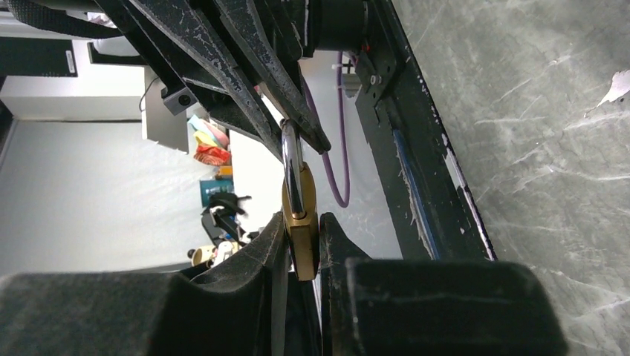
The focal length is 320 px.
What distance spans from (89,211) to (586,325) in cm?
327.3

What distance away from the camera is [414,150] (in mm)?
309

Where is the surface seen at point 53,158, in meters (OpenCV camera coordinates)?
(-2.374, -0.161, 2.835)

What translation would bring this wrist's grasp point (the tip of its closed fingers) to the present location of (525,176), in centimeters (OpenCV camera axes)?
(13.1, -1.8, 4.6)

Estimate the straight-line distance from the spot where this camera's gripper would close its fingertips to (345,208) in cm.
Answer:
34.6

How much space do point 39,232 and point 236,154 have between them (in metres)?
1.67

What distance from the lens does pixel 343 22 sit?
0.35 meters

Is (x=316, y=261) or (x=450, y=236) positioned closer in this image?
(x=316, y=261)

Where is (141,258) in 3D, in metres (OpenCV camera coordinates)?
(-1.449, 0.664, 2.588)

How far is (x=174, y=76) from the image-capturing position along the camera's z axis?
0.546 feet

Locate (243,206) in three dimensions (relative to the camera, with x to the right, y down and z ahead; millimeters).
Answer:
(-616, 240, 2564)

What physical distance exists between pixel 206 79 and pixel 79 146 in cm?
353.8

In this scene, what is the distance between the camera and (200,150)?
9.332ft

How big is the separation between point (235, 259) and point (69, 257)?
316.4 centimetres

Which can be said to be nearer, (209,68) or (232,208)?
(209,68)

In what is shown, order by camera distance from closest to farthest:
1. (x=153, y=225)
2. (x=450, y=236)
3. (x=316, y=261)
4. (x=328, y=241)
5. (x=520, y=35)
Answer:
(x=328, y=241), (x=316, y=261), (x=520, y=35), (x=450, y=236), (x=153, y=225)

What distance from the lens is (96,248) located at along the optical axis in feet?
8.43

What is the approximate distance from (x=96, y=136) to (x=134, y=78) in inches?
25.41

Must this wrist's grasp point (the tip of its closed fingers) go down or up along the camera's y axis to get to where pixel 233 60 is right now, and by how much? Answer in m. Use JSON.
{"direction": "up", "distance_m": 0.059}

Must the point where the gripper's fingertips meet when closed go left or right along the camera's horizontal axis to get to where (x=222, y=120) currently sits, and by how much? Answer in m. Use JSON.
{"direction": "left", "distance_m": 0.042}

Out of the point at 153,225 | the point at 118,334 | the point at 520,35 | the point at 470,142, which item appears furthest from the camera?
the point at 153,225

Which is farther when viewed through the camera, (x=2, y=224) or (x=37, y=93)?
(x=37, y=93)

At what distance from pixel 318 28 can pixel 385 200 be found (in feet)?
0.66

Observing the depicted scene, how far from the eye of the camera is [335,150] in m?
0.52

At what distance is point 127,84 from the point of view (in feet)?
9.70

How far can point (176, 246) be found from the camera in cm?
266.4

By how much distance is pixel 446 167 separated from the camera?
267 millimetres
